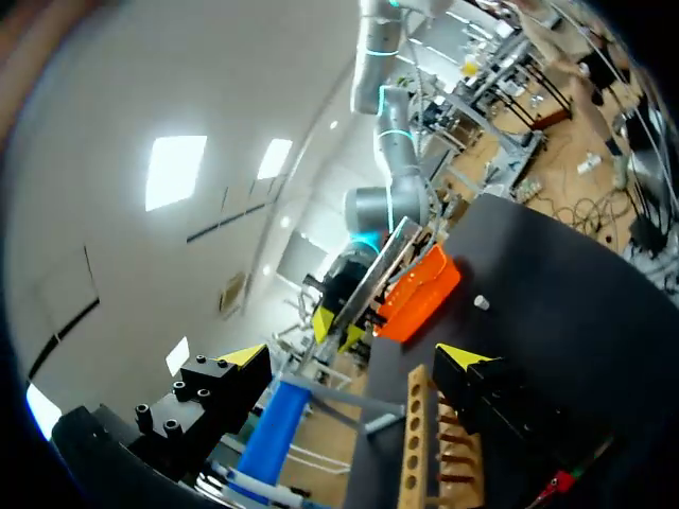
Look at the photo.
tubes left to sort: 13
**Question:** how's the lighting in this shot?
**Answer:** bright, with glowing ceiling lights

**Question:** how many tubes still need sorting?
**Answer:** 13 tubes

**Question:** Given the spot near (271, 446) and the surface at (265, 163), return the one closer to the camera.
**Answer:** The spot near (271, 446).

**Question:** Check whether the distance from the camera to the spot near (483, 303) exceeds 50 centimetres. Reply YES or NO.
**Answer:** NO.

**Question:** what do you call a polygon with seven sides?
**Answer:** a seven-sided polygon is called a heptagon.

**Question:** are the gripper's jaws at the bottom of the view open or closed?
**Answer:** they're open, with a wide gap between them.

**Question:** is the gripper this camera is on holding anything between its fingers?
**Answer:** no, it doesn't look like it's gripping anything.

